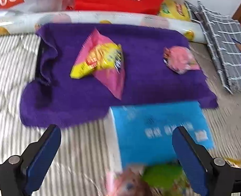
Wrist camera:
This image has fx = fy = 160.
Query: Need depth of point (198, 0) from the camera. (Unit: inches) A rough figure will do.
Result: Roughly 19 in from the viewpoint.
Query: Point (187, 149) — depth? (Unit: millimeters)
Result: 90 mm.
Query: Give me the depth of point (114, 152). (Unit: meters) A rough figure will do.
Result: 0.21 m or so.
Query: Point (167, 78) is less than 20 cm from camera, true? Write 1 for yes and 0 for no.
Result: 0
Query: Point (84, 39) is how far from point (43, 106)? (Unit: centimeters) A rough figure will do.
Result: roughly 18 cm
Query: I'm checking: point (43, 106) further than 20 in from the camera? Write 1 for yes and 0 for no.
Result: 0
